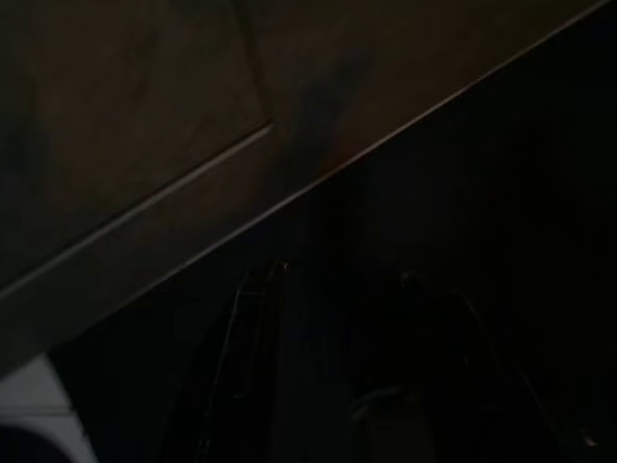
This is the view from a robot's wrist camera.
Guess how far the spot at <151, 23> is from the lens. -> roughly 0.201 m
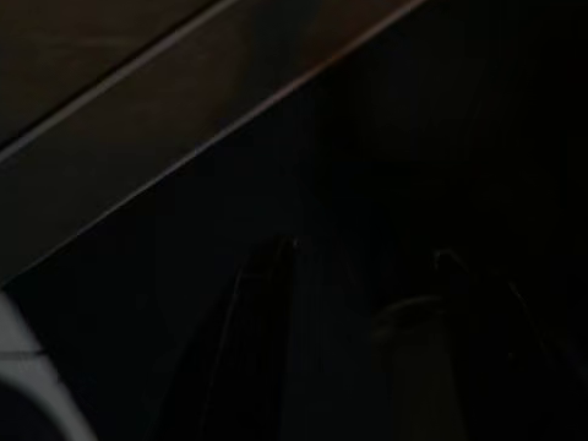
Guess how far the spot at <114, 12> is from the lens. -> roughly 0.267 m
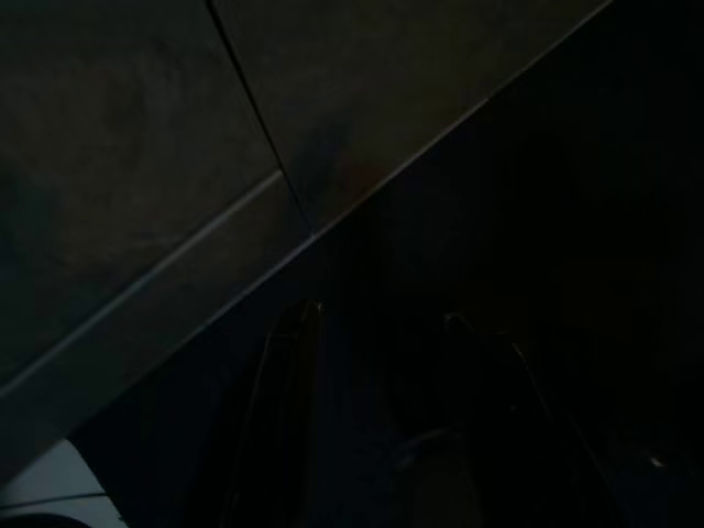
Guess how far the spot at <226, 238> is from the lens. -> roughly 0.396 m
